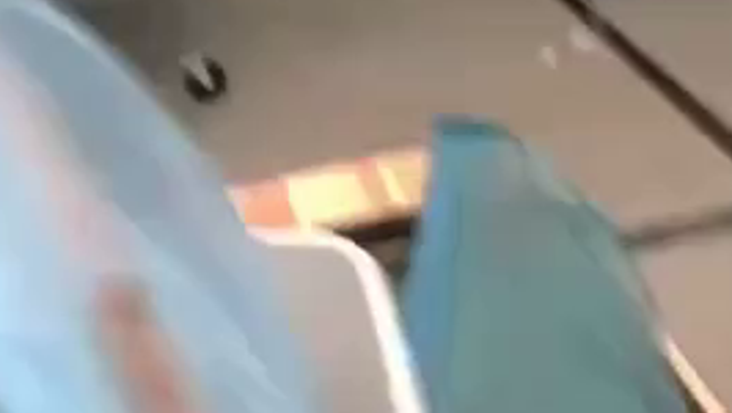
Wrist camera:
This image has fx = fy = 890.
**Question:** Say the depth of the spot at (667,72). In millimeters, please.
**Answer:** 2529 mm

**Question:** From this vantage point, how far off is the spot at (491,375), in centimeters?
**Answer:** 58.9 cm

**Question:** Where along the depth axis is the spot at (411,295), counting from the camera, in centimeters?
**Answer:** 65.4 cm

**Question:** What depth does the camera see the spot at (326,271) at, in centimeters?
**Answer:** 29.1 cm

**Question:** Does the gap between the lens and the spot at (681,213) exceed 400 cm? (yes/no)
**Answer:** No

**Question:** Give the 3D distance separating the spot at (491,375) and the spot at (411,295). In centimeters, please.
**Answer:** 9.4 cm

